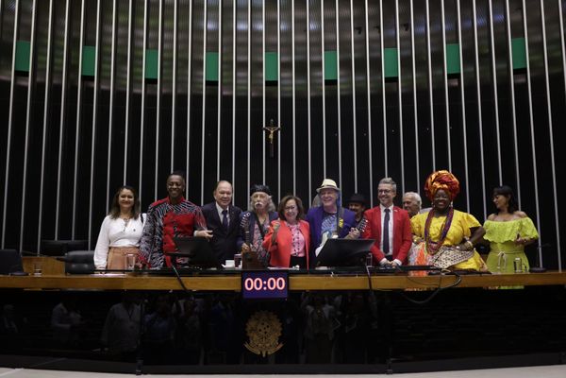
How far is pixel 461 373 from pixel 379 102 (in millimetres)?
5438

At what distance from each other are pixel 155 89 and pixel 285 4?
7.97ft

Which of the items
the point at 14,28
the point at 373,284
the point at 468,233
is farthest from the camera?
the point at 14,28

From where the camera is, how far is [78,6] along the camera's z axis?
8.37m

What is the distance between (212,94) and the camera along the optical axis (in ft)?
27.5

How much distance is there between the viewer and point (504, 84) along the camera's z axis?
812 cm

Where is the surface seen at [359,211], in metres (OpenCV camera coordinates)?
(0.68, 0.20, 4.85)

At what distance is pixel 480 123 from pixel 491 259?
142 inches

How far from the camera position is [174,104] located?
8.27 m

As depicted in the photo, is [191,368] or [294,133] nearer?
[191,368]

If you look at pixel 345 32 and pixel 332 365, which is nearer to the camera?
pixel 332 365

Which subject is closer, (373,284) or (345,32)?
(373,284)

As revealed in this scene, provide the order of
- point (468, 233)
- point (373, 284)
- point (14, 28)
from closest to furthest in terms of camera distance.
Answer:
point (373, 284), point (468, 233), point (14, 28)

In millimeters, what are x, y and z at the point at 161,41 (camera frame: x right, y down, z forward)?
(-1860, -2265, 8406)

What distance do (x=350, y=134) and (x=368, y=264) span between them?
486 cm

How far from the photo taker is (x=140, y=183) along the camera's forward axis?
26.2ft

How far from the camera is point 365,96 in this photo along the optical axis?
837cm

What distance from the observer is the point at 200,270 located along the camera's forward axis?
11.2 ft

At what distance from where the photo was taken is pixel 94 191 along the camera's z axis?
7.89m

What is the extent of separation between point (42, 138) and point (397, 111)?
521cm

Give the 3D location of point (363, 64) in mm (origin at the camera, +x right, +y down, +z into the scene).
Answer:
(1243, -1912, 8445)

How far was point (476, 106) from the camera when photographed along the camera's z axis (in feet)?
26.7

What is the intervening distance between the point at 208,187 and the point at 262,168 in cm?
85
